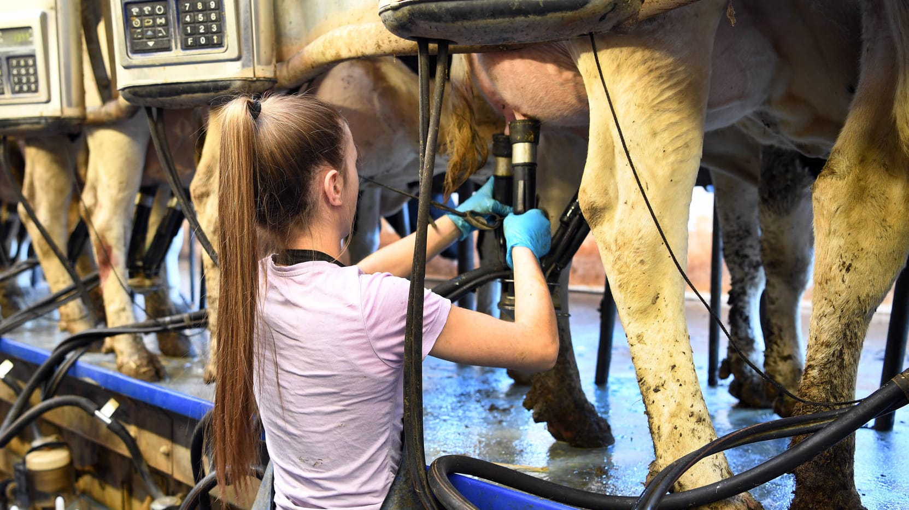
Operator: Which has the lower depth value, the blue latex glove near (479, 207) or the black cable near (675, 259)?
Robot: black cable
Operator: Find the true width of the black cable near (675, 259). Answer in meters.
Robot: 0.007
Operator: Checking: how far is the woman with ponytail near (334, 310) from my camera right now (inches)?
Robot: 77.7
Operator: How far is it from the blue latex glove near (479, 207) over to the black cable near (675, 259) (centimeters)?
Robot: 50.2
